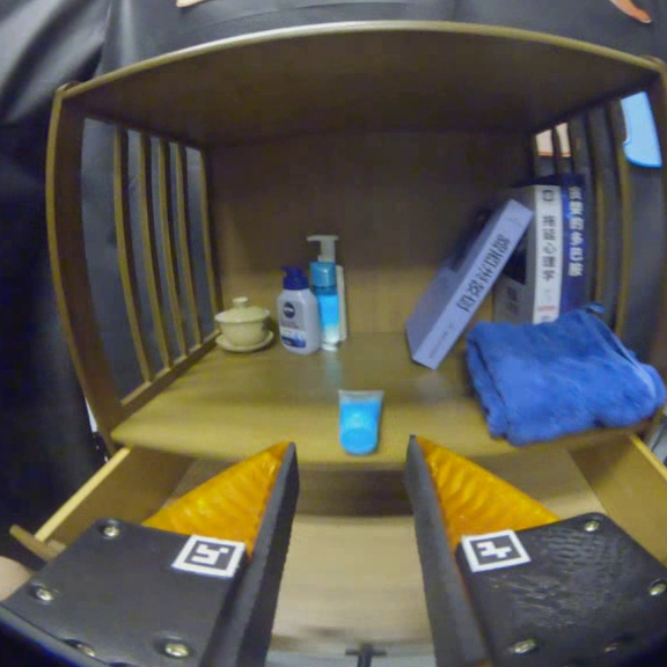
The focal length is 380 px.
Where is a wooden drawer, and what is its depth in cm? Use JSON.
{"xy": [635, 500], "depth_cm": 24.1}
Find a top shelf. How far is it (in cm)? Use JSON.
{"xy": [357, 73], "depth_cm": 31.9}
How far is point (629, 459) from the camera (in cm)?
27.1
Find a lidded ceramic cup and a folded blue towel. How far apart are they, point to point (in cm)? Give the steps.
Lidded ceramic cup: pixel (242, 323), depth ≈ 54.3 cm
Folded blue towel: pixel (559, 375), depth ≈ 29.6 cm
Gap across the image ≈ 35.0 cm
Depth gap = 54.3 − 29.6 = 24.7 cm
Straight-line distance = √(gap across the image² + depth gap²) = √(35.0² + 24.7²) = 42.8 cm
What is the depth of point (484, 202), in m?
0.58
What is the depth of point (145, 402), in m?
0.38
